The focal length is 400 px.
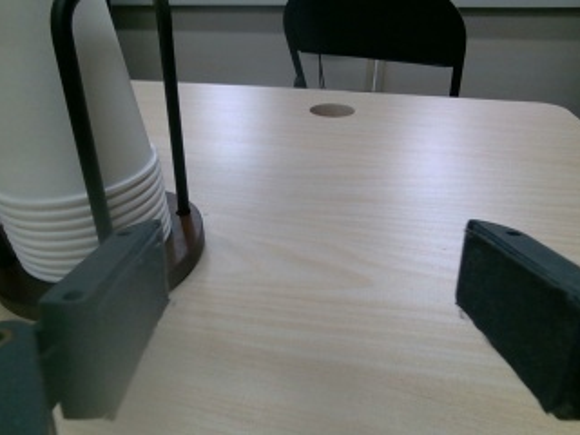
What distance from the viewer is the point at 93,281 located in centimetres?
7.1

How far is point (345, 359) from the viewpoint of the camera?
159 millimetres

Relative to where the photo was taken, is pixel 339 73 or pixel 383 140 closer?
pixel 383 140

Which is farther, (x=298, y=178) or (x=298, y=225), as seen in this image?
(x=298, y=178)

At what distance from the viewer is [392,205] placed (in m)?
0.261

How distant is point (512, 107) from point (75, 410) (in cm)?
49.3

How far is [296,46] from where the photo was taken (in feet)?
3.380

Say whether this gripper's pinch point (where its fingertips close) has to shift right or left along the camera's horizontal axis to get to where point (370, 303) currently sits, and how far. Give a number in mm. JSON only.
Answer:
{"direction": "right", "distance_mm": 32}

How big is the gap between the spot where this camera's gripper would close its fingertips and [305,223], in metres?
0.129

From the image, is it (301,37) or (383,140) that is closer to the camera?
(383,140)

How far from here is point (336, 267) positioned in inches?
8.15

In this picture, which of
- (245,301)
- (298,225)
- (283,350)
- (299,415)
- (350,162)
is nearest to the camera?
(299,415)

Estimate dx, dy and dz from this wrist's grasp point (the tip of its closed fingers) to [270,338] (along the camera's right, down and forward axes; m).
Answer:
(-0.014, 0.045, 0.055)

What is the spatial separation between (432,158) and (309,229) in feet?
0.484

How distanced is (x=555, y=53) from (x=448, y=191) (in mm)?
1372

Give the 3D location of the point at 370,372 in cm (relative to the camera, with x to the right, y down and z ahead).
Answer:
(3.1, 6.0, 15.3)

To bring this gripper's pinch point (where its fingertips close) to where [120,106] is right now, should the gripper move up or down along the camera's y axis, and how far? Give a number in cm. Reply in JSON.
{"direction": "up", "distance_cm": 5.3}

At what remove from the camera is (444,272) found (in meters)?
0.204

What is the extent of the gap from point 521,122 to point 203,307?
376 mm

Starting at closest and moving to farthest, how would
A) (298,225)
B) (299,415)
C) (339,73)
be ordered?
(299,415), (298,225), (339,73)

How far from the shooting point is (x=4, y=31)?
0.418 feet

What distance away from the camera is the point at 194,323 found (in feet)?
0.569

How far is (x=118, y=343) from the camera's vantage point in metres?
0.075

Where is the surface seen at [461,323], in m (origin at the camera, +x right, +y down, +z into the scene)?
(0.075, 0.047, 0.175)

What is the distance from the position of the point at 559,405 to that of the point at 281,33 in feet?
5.101

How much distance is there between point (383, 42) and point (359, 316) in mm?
885

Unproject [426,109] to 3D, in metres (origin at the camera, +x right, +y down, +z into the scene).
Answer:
(0.150, -0.119, 0.436)
